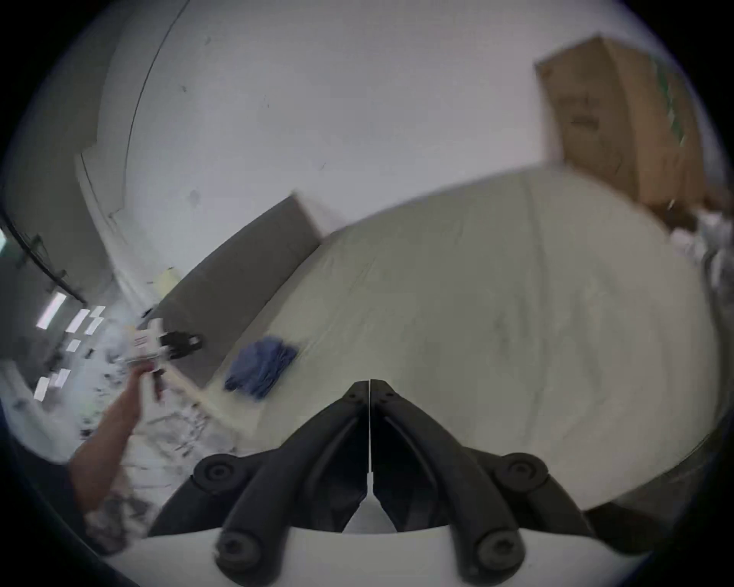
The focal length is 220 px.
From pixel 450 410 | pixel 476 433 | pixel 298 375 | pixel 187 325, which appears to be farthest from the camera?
pixel 187 325

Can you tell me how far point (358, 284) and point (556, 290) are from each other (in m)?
0.521

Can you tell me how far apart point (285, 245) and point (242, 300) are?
407mm

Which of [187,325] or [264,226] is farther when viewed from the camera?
[264,226]

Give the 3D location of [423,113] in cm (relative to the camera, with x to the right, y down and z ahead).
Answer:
(26.8, -85.9, 77.6)

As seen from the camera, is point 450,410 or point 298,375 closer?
point 450,410

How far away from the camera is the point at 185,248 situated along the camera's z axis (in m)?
2.150

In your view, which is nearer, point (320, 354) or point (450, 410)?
point (450, 410)

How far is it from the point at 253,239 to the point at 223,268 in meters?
0.226

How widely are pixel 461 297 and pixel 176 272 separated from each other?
3.979 m

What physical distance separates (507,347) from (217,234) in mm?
2344

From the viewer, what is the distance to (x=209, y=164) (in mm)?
1248

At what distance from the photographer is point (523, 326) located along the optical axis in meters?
0.291

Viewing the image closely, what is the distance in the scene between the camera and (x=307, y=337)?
58.2 centimetres

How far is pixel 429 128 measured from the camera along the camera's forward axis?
0.822 meters

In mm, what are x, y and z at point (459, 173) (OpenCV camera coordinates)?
(467, -611, 928)

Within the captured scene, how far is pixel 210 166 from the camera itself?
125.6 centimetres

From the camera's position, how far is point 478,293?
397 mm

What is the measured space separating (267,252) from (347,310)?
0.679 meters

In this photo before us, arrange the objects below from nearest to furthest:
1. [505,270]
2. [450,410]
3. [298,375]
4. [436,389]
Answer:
[450,410]
[436,389]
[505,270]
[298,375]

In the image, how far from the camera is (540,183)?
581mm

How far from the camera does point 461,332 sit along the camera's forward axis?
0.352 meters

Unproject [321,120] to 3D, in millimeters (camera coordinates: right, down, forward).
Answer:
(-249, -943, 924)
